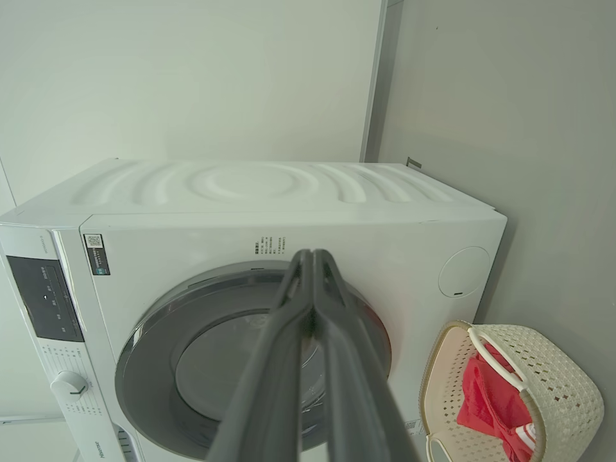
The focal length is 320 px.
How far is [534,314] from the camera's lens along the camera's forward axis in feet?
1.540

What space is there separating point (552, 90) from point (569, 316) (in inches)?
12.81

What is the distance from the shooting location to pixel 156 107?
0.871m

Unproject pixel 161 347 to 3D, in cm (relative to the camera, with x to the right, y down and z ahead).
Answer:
(-22.8, 18.1, 47.2)

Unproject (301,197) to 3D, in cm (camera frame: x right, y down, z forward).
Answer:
(-1.1, -5.6, 54.5)

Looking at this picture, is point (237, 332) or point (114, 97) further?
point (114, 97)

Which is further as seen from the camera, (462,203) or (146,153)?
(146,153)

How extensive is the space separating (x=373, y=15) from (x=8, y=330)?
1487 millimetres

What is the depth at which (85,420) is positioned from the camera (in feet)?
1.880

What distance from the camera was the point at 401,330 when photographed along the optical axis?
525 millimetres

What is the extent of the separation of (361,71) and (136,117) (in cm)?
62.8

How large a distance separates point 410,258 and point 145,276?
39.5cm

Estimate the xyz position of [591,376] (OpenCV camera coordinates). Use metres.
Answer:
(0.354, 0.180, 0.373)

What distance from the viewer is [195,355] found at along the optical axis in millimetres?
518

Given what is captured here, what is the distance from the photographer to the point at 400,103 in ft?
3.137

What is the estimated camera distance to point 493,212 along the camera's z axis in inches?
19.62

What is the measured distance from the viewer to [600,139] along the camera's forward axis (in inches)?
15.65

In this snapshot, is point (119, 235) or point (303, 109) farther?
point (303, 109)

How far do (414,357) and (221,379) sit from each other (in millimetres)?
355

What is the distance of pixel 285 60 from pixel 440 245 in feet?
2.201

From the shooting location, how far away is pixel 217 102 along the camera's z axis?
35.04 inches
